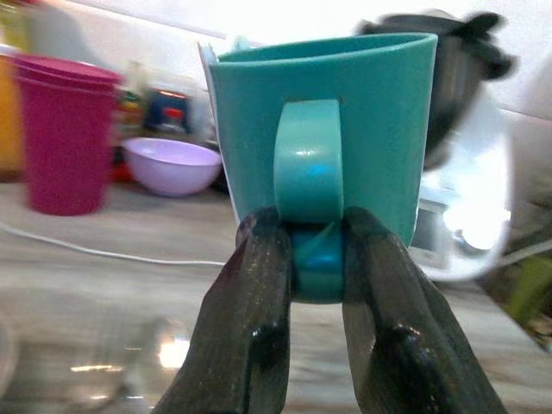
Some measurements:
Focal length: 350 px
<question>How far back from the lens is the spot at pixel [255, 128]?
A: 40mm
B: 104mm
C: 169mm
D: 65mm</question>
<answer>B</answer>
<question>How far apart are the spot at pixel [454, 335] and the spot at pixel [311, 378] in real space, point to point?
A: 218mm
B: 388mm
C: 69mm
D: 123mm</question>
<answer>A</answer>
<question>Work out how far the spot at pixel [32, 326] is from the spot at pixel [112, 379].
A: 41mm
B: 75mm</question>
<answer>B</answer>
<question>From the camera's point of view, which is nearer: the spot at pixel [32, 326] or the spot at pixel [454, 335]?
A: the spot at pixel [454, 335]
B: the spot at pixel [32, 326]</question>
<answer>A</answer>
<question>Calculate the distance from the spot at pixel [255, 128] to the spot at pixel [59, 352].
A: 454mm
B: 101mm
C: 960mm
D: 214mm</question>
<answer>D</answer>
